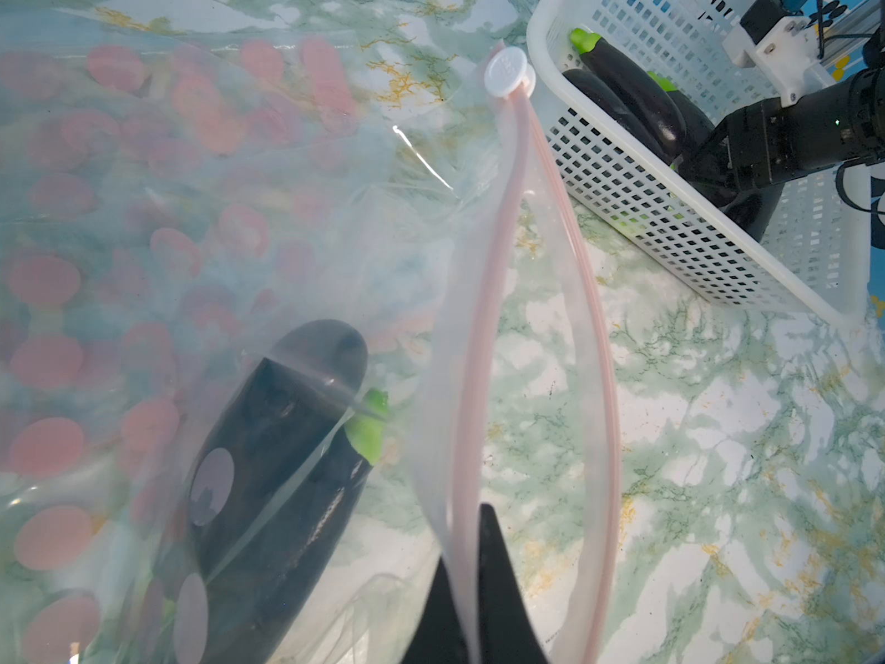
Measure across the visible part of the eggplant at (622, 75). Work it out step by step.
Physical size ≈ 14.8 cm
Opposite edges: (583, 30), (682, 144)
Size in pixels = sqrt((682 - 583)^2 + (144 - 30)^2) = 151 px
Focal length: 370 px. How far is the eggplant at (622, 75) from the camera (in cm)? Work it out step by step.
Distance = focal length * physical size / size in pixels = 370 * 14.8 / 151 = 36.3 cm
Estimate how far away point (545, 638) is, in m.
0.263
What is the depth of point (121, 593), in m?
0.190
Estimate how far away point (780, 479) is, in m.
0.385
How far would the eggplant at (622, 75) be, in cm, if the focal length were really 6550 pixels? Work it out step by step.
Distance = focal length * physical size / size in pixels = 6550 * 14.8 / 151 = 642.0 cm
